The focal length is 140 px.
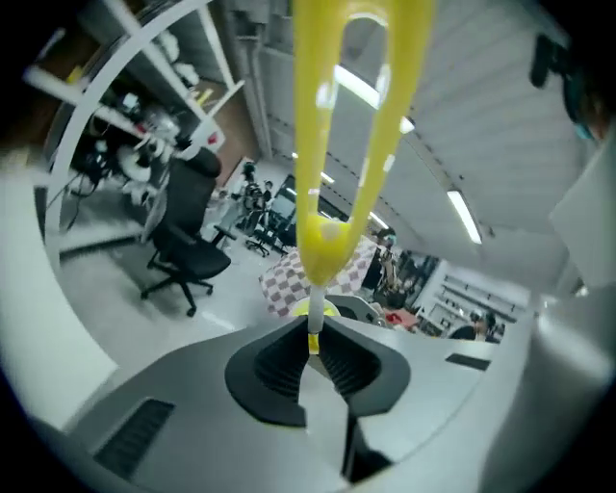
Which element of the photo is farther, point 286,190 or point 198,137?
point 286,190

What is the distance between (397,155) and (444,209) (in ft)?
4.678

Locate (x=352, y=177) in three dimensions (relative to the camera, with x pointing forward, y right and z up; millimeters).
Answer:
(3444, 1076, 1719)

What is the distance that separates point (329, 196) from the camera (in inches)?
207.63

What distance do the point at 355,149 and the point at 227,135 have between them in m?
2.513

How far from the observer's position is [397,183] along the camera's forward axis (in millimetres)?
2562

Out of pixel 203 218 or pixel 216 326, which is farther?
pixel 203 218

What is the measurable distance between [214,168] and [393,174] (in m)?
2.880

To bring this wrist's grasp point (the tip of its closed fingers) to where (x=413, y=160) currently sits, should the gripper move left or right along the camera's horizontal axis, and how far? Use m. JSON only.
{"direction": "right", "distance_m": 1.606}

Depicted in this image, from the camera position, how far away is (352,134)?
2.104 meters

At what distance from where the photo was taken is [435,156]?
1449 mm

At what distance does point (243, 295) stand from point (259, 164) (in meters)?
4.513

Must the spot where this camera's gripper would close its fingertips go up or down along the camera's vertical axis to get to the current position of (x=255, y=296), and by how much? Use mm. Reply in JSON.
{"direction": "down", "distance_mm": 609}

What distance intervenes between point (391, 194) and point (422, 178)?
1.031 m

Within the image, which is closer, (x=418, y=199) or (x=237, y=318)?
(x=237, y=318)

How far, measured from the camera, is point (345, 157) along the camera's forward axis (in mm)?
2864

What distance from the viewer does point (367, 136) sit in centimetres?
196.9

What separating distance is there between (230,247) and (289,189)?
10.824 ft

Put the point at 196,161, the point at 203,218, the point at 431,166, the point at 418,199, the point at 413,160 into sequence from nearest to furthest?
the point at 196,161 < the point at 203,218 < the point at 431,166 < the point at 413,160 < the point at 418,199

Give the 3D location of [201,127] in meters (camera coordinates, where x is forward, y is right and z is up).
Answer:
(0.977, -1.055, 1.139)

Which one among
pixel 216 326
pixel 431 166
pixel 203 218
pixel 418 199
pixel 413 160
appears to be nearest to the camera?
pixel 216 326

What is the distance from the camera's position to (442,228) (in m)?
2.707

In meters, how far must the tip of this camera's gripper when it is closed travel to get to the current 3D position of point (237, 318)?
1.475

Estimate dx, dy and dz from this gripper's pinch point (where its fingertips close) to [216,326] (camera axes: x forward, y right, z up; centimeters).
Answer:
(87.0, -78.5, -62.3)

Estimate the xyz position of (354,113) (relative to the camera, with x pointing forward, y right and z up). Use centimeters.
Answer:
(165.8, 64.9, 194.5)

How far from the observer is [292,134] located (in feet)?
9.385

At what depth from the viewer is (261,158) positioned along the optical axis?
4.459 m
